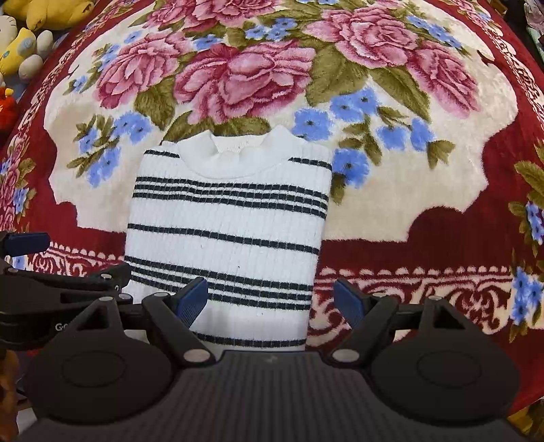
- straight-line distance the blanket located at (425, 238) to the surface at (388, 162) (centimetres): 11
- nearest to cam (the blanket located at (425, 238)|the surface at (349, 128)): blanket located at (425, 238)
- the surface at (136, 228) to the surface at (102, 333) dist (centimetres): 23
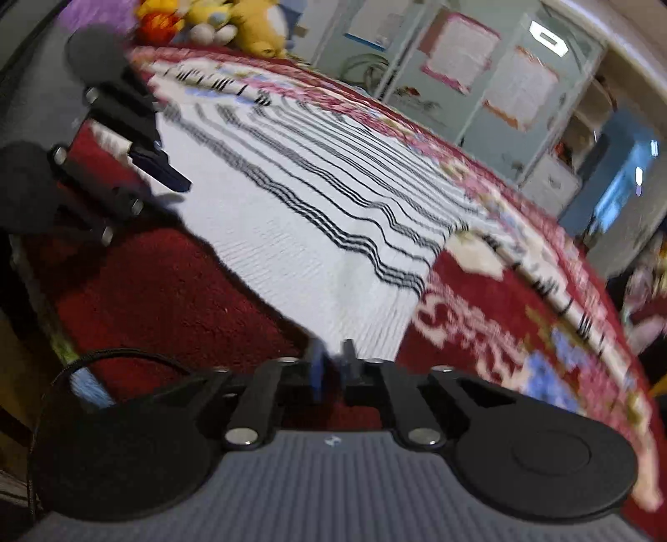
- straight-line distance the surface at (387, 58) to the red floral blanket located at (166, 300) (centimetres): 275
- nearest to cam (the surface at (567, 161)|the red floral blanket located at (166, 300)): red floral blanket located at (166, 300)
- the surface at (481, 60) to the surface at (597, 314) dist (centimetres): 225
